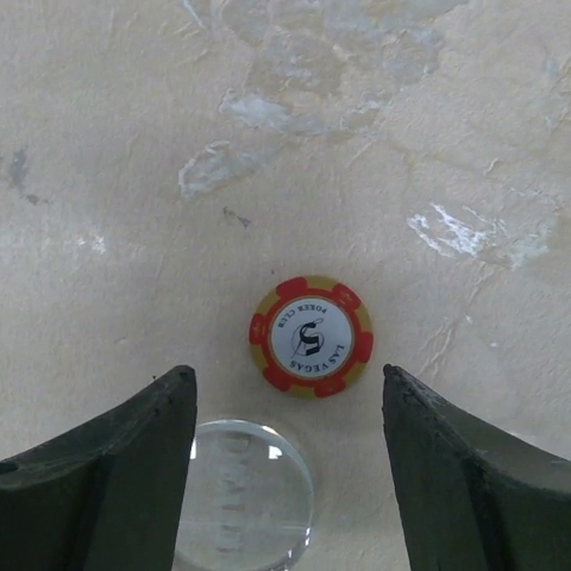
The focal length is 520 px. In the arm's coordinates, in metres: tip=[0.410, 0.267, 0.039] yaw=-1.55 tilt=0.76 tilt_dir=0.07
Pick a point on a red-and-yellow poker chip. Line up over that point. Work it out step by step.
Red-and-yellow poker chip: at (312, 337)
Where the gripper would land: (293, 369)
Error right in the picture ≈ 0.006 m
Error up in the picture ≈ 0.011 m
Picture right, in the arm's axes = (cos(yaw), sin(yaw)) = (cos(-1.55), sin(-1.55)) = (0.021, -1.000)
Picture up, in the arm's axes = (-sin(yaw), cos(yaw)) = (1.000, 0.021)
Move = error right × picture right + error up × picture up = 0.006 × (0.021, -1.000) + 0.011 × (1.000, 0.021) = (0.011, -0.006) m
Goal = tip + move = (0.410, 0.267) + (0.011, -0.006) = (0.421, 0.261) m
Distance to move = √(0.011² + (-0.006)²) = 0.013 m
Already lined up (within 0.02 m)? 0.013 < 0.02, so yes
